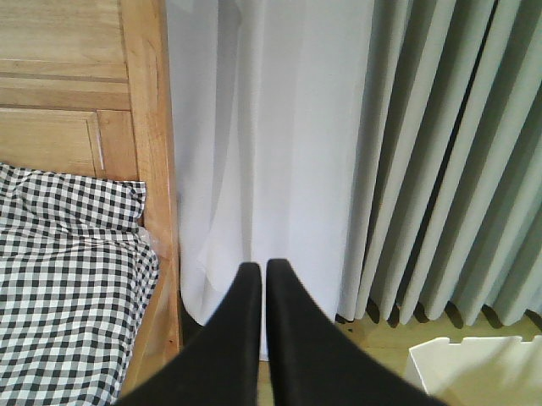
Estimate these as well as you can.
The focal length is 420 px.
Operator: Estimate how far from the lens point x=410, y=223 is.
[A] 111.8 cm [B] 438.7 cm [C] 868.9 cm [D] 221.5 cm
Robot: [A]
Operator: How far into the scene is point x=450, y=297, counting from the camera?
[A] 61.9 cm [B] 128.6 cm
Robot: [B]
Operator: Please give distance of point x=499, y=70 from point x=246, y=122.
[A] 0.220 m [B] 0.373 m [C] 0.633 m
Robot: [C]
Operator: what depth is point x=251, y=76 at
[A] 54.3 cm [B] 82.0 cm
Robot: [B]
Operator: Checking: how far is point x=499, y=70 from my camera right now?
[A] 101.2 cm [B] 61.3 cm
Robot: [A]
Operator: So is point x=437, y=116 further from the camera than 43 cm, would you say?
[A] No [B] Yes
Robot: [B]
